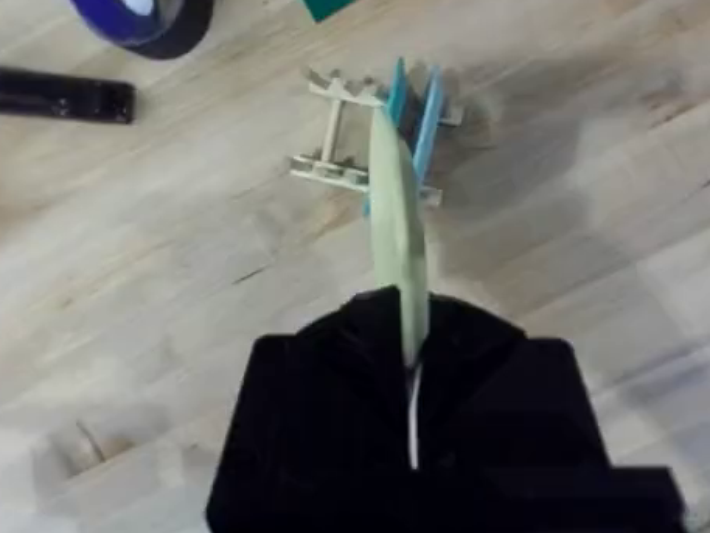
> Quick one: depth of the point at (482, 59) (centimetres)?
Looks like 44.7 cm.
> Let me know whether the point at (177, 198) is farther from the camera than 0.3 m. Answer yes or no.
yes
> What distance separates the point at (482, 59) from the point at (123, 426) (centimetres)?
That's roughly 45.6 cm.
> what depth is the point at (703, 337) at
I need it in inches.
Depth: 17.3 in.
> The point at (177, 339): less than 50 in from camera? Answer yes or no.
yes
